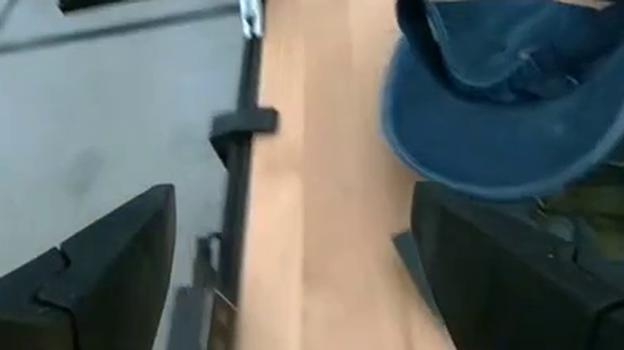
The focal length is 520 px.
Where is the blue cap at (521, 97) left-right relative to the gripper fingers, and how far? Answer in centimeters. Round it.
20 centimeters to the right

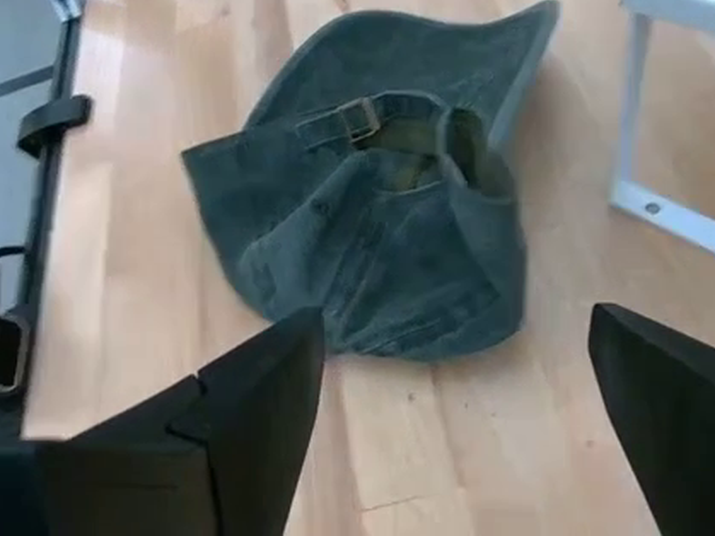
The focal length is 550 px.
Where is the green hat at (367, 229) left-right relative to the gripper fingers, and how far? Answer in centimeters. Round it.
3 centimeters to the left

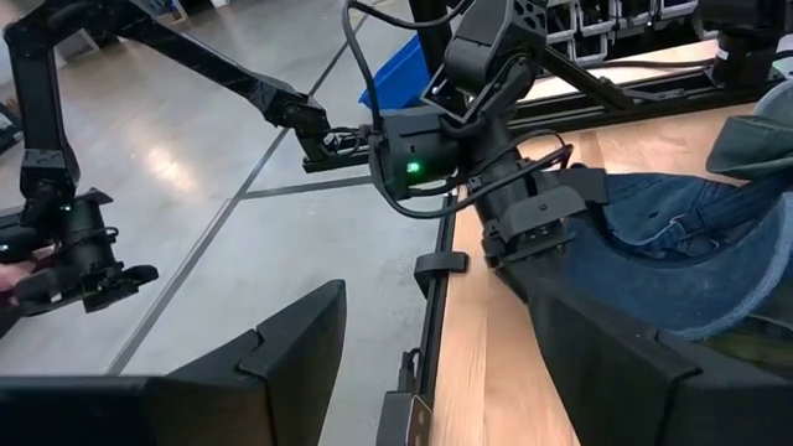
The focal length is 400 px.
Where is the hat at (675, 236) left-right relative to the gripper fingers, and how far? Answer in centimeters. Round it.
25 centimeters to the right

